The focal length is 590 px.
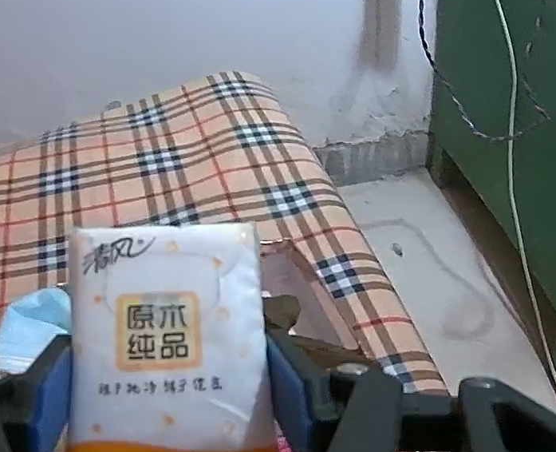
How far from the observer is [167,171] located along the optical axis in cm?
55.0

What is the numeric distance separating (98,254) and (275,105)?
0.521m

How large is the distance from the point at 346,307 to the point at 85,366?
304 millimetres

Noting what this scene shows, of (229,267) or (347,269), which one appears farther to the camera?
(347,269)

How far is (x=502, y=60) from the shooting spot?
0.892 metres

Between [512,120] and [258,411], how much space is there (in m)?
0.894

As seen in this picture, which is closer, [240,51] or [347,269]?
[347,269]

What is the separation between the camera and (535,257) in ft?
2.974

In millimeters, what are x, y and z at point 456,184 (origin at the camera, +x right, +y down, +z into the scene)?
(383, -83, 1226)

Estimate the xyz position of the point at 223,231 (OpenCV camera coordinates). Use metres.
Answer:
(-0.013, 0.002, 0.148)

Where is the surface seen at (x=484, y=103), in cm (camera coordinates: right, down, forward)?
(36.7, -20.7, 98.2)

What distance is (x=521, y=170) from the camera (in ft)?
2.978

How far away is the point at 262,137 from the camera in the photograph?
0.579m

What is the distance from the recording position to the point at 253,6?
1.021 metres

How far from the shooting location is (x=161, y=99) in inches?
26.10

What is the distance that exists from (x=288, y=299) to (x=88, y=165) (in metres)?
0.315

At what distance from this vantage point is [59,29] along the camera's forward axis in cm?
95.5

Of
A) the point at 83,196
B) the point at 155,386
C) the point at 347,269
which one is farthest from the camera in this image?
the point at 83,196

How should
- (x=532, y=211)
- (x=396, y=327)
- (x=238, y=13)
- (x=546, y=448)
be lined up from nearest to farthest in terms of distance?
(x=546, y=448)
(x=396, y=327)
(x=532, y=211)
(x=238, y=13)

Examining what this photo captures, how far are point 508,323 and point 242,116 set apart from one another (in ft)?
2.084

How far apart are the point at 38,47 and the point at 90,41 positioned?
9.5 centimetres

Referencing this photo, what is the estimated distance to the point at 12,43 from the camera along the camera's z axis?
0.945 meters

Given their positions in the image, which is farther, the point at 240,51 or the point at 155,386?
the point at 240,51
